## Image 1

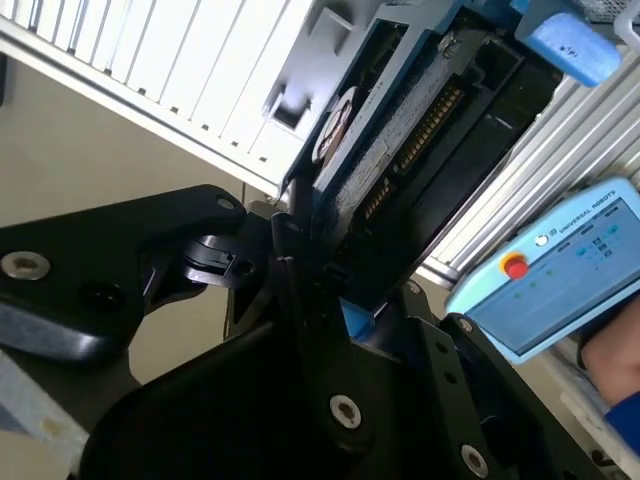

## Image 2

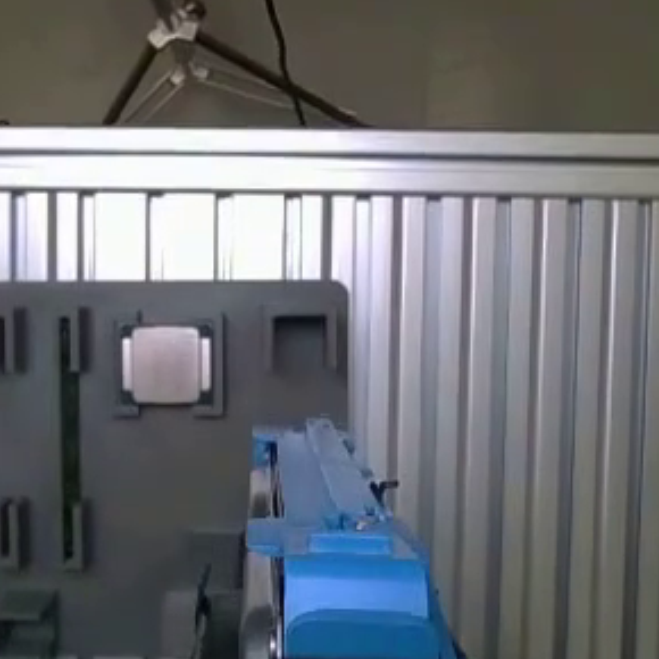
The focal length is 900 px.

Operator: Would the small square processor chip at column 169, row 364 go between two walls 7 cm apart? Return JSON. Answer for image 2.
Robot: {"value": true}
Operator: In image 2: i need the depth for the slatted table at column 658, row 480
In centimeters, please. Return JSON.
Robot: {"value_cm": 51.0}
